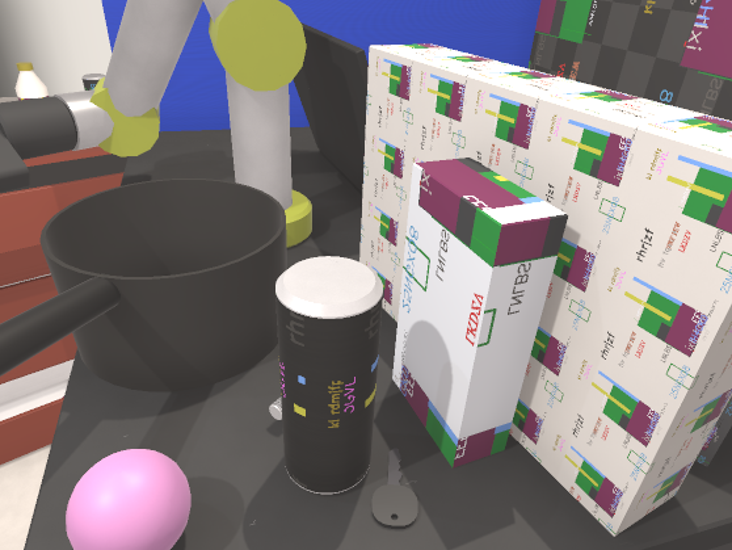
Please report the distance between the lens and the key near (394,499). (in m)
0.300 metres
Estimate the distance between the camera and the ball near (127,511). (in m)
0.236 metres
What is the distance between the camera and the box near (627,261)? (in m)
0.244 metres
What's the straight distance from the key near (394,499) over to the pot near (148,313)? (in m)
0.190 metres
The ball near (127,511) to the box near (627,261), how far? (in m)
0.257 metres
Give the depth of the pot near (148,313) relative to the camera. (in m)
0.333 metres
From pixel (667,419), how far is pixel (584,176)? (in m)
0.121 metres
